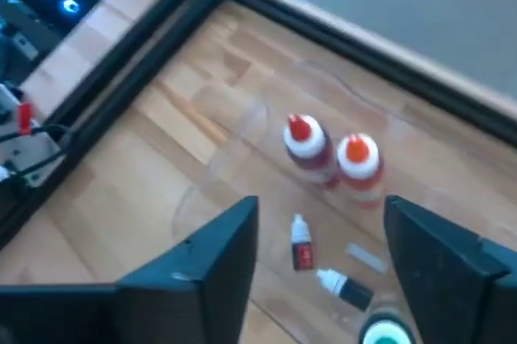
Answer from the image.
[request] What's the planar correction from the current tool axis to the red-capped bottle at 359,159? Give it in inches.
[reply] It's 1.2 inches to the right and 1.0 inches down.
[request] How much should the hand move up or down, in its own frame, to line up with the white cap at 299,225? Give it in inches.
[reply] The up/down move of the end effector in its own frame that lines it up with the white cap at 299,225 is 4.3 inches down.
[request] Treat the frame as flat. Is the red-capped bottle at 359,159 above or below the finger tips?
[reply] In the frame, the red-capped bottle at 359,159 is above the finger tips.
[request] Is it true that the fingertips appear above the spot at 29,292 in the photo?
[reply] Yes.
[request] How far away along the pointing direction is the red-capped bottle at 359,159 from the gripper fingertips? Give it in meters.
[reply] About 0.115 meters along the axis.
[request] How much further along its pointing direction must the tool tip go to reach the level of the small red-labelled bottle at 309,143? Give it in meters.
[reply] Roughly 0.135 meters.
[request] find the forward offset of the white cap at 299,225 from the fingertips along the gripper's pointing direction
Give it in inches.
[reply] Estimated 6.7 inches.
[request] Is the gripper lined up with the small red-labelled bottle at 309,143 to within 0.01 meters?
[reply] no
